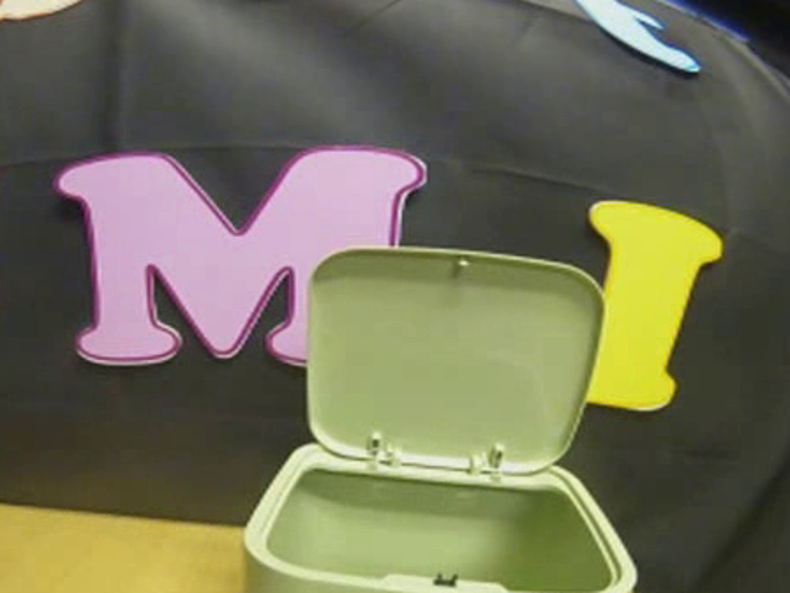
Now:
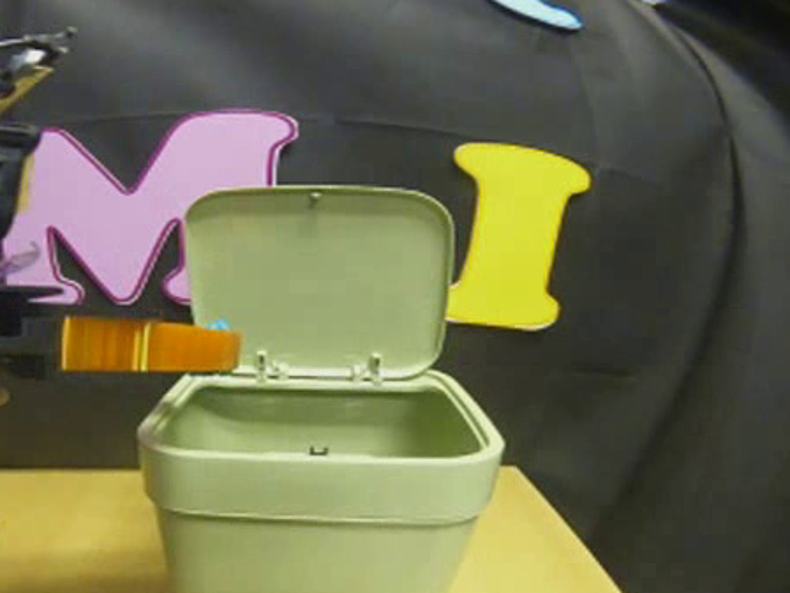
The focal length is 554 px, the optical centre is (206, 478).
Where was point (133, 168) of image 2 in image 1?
[243, 206]
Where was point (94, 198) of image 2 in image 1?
[199, 236]
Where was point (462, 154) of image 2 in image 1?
[598, 213]
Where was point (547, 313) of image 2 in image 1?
[663, 392]
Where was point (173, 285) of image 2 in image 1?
[279, 341]
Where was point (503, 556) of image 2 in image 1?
out of view
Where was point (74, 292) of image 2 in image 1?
[171, 339]
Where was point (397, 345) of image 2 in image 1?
[524, 437]
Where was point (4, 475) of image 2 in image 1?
[79, 518]
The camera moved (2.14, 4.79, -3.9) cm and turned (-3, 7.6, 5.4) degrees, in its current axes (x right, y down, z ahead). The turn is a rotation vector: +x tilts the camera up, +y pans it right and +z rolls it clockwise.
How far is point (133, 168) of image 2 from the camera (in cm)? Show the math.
In image 1: (243, 206)
Lens distortion: too large to triangulate
Estimated depth ≈ 49.4 cm
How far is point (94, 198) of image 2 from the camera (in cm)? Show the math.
In image 1: (199, 236)
Lens distortion: too large to triangulate
Estimated depth ≈ 51.8 cm
